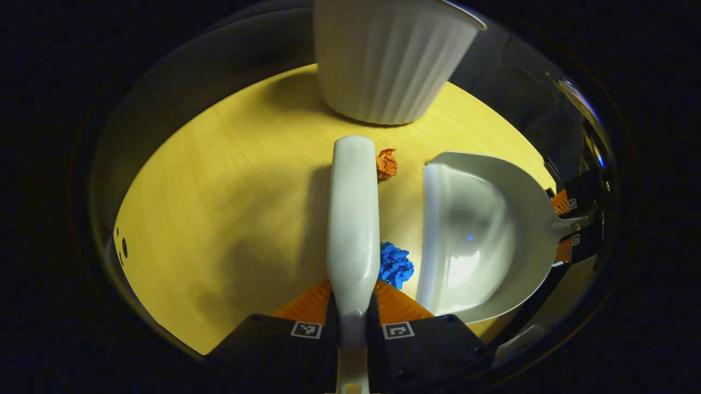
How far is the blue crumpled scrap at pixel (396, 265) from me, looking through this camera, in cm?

approx. 14.1 cm

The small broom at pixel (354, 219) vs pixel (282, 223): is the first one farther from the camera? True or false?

false

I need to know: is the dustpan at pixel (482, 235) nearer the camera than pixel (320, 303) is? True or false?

false

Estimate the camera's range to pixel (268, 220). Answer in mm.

approx. 183 mm

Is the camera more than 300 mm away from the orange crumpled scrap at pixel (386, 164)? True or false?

false

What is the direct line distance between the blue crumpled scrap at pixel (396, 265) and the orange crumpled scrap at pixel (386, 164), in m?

approx. 0.119 m

